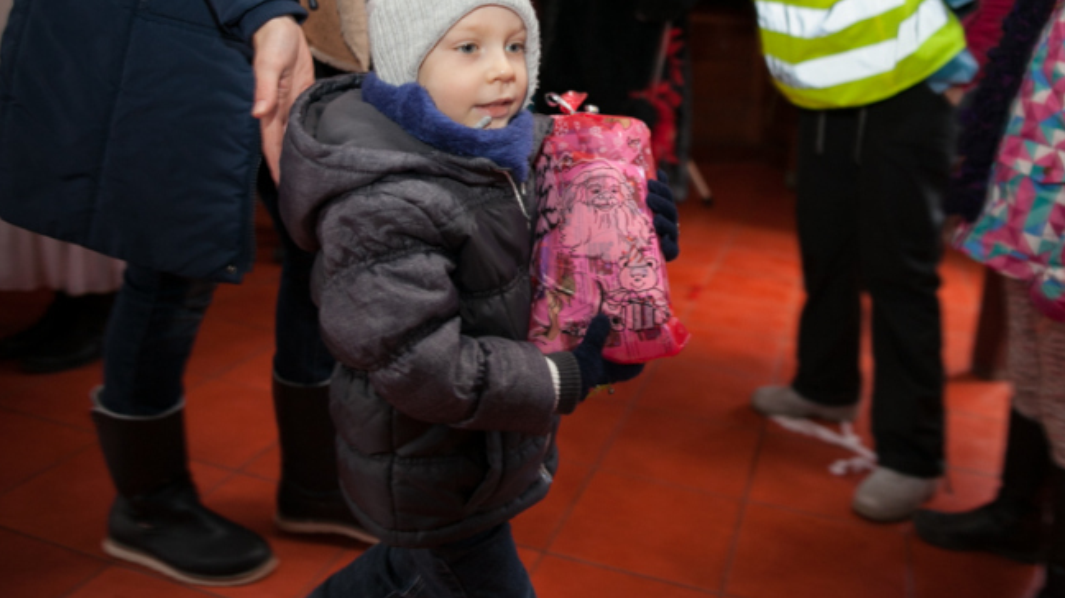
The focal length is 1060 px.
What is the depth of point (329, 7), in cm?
127.3
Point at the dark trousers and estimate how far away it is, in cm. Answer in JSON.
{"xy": [881, 258], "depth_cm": 162.4}
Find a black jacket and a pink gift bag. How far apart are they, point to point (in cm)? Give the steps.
Black jacket: pixel (423, 319), depth ≈ 93.2 cm
Pink gift bag: pixel (600, 240), depth ≈ 98.8 cm
Offset across the image ≈ 16.8 cm
Depth offset = 98.8 − 93.2 = 5.6 cm
Total distance = √(offset across the image² + depth offset²) = √(16.8² + 5.6²) = 17.7 cm
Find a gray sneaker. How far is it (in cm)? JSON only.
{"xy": [797, 404], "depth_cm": 194.9}
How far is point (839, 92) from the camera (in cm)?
155.2
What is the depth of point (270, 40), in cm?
101.2
